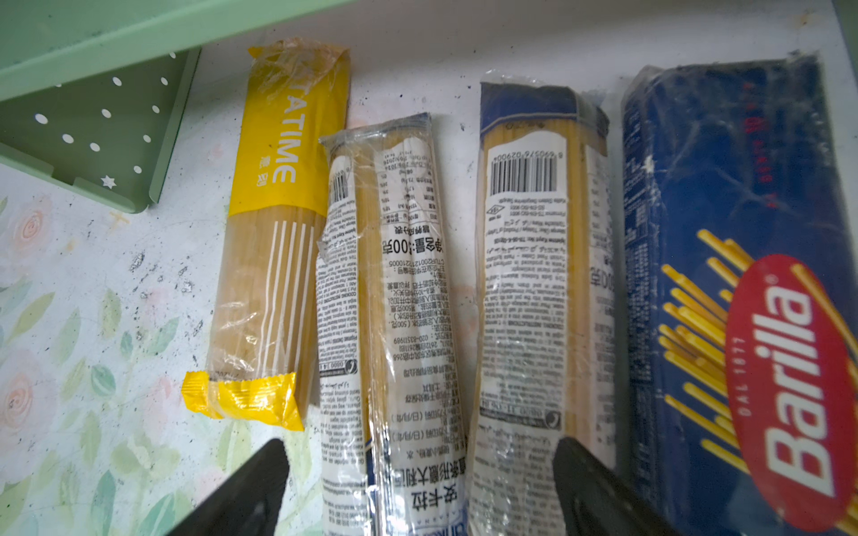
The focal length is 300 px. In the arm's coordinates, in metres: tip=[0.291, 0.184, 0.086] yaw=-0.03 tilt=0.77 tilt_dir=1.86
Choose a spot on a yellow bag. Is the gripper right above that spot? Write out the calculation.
Yellow bag: at (274, 259)
Going straight down, the gripper lands at: (452, 423)
Offset right in the picture ~ -0.104 m
Offset up in the picture ~ 0.085 m
Picture right, in the arm's axes = (cos(yaw), sin(yaw)) = (cos(-0.03), sin(-0.03)) = (1.000, -0.030)
Picture up, in the arm's axes = (-sin(yaw), cos(yaw)) = (0.030, 1.000)
Move = offset right * picture right + offset up * picture up = -0.104 * (1.000, -0.030) + 0.085 * (0.030, 1.000) = (-0.101, 0.088) m
New position = tip + move = (0.291, 0.184) + (-0.101, 0.088) = (0.190, 0.272) m
Distance to move = sqrt((-0.101)**2 + 0.088**2) = 0.134 m
Lined up (within 0.02 m)? 0.134 >= 0.02, so no
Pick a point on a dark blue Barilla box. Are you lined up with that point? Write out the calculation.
Dark blue Barilla box: at (743, 278)
Going straight down, the gripper lands at: (452, 423)
Offset right in the picture ~ 0.115 m
Offset up in the picture ~ 0.054 m
Picture right, in the arm's axes = (cos(yaw), sin(yaw)) = (cos(-0.03), sin(-0.03)) = (1.000, -0.030)
Picture up, in the arm's axes = (-sin(yaw), cos(yaw)) = (0.030, 1.000)
Move = offset right * picture right + offset up * picture up = 0.115 * (1.000, -0.030) + 0.054 * (0.030, 1.000) = (0.117, 0.051) m
New position = tip + move = (0.291, 0.184) + (0.117, 0.051) = (0.408, 0.235) m
Distance to move = sqrt(0.117**2 + 0.051**2) = 0.128 m
Lined up (within 0.02 m)? 0.128 >= 0.02, so no
